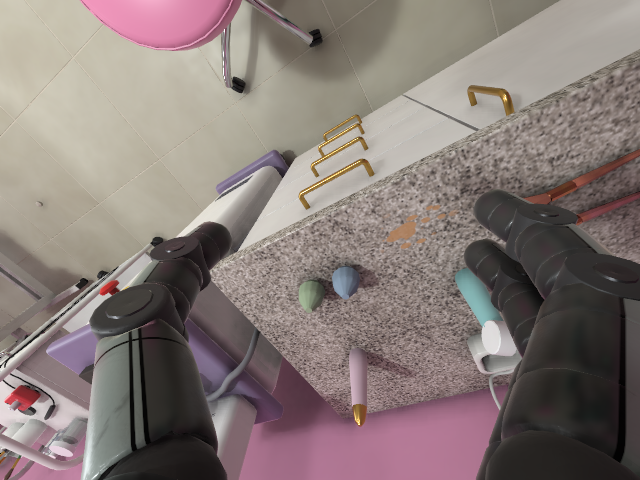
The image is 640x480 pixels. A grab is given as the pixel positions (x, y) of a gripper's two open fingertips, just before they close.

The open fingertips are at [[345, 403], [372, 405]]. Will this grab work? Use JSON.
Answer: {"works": true}

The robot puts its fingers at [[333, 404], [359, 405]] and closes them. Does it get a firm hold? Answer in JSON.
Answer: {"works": false, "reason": "finger_hits_object"}

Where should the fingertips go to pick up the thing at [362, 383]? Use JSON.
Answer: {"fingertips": [[345, 395], [374, 410]]}

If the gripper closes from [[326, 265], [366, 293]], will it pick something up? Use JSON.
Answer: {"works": true}

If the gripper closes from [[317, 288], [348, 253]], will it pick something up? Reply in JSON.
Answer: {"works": false, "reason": "slips"}

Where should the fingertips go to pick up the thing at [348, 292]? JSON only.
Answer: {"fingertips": [[339, 297], [352, 259]]}

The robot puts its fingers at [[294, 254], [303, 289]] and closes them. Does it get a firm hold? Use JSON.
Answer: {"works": false, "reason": "finger_hits_object"}

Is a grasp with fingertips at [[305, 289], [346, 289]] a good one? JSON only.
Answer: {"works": false, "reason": "finger_hits_object"}

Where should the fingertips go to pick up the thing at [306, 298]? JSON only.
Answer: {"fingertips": [[292, 291], [331, 293]]}

